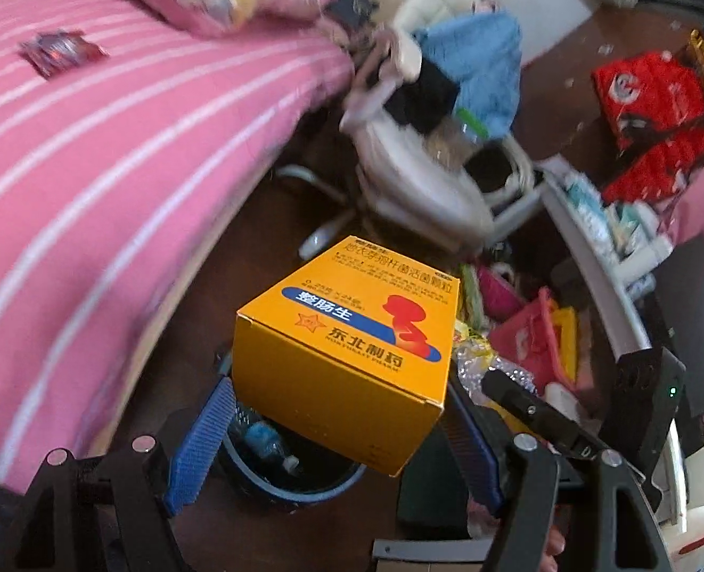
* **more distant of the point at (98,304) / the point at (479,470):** the point at (98,304)
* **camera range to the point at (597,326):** 600 mm
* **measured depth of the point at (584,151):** 819 mm
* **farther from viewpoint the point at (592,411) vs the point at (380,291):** the point at (592,411)
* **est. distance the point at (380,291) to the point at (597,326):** 730 mm
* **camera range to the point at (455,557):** 472 mm
